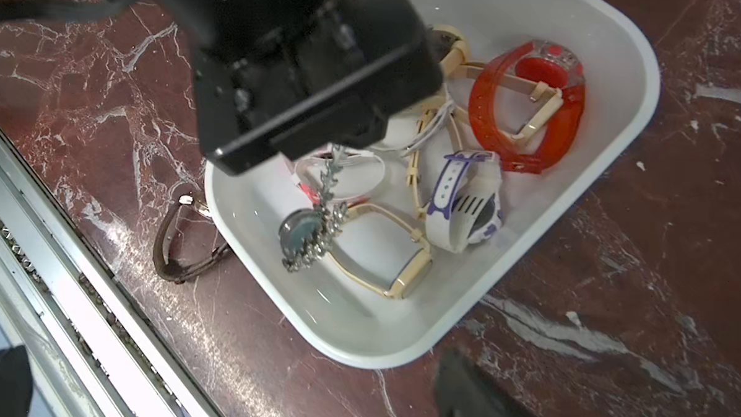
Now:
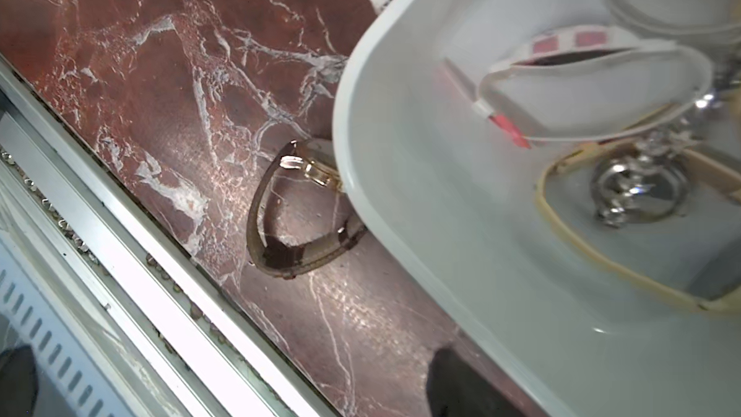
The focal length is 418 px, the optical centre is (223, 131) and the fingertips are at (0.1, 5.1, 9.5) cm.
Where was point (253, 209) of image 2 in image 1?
[161, 238]
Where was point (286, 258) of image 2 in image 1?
[178, 270]
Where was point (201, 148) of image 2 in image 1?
[132, 196]
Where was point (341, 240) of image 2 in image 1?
[214, 255]
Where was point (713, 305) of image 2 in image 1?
[388, 292]
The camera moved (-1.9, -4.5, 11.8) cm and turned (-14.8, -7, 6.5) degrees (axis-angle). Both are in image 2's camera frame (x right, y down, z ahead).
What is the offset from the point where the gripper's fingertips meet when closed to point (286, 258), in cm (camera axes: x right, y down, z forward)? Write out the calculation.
Same point in image 1: (178, 270)
Lens distortion: small
Corrected for the turn = (178, 270) rotated by (14.8, 7, -6.5) degrees = (240, 158)
Shift in y = 158 − 258 = -100 px
Pixels from centre = 158 − 131 = 27 px
Depth = (focal length × move down − pixels from centre × move ahead) / shift = (418 × (-4.5) − 27 × 11.8) / (-100) = (-1881 − 318.6) / (-100) = -2199.6 / (-100) = 22.0 cm
Right of the camera ≈ 3.3 cm
Down from the camera ≈ 6.2 cm
From the fingertips = (right, down, depth) − fingertips = (3.3, 6.2, 22.0) − (0.1, 5.1, 9.5) = (3.2, 1.1, 12.5) cm
Would the fingertips close on that exact spot? no
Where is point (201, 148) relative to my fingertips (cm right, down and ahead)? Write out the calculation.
Same point in image 1: (132, 196)
Lens distortion: small, but non-square pixels can throw off triangulation
Depth by eye ≈ 24.7 cm
Right of the camera = (x − centre x) × depth / focal length = (201 − 223) × 24.7 / 418 = -1.3 cm
Down from the camera = (y − centre y) × depth / focal length = (148 − 131) × 24.7 / 418 = 1.0 cm
From the fingertips = (right, down, depth) − fingertips = (-1.3, 1.0, 24.7) − (0.1, 5.1, 9.5) = (-1.4, -4.1, 15.2) cm
Would the fingertips close on that exact spot? no
